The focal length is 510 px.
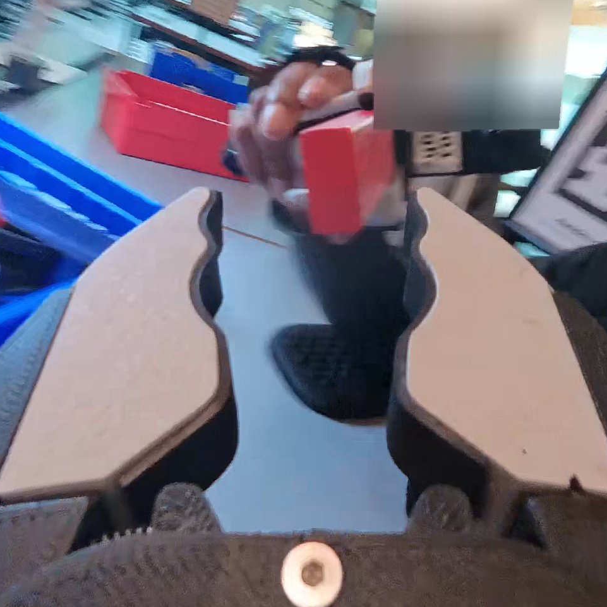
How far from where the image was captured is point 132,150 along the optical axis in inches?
32.79

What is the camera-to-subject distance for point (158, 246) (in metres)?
0.102

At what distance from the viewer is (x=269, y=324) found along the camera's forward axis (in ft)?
1.904

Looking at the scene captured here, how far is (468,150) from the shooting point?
31.0 cm

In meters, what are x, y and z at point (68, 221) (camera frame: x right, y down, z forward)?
(-0.225, -0.087, 0.491)

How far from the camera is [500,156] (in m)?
0.302

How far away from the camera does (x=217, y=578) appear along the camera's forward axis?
0.055 meters

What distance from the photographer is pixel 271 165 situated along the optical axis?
0.286 metres

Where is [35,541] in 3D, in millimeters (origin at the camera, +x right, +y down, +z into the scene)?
(-29, 25, 61)

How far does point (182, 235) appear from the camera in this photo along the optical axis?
10.5 cm

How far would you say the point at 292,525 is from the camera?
0.382 meters

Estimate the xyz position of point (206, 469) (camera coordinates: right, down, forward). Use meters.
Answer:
(-0.014, 0.022, 0.078)
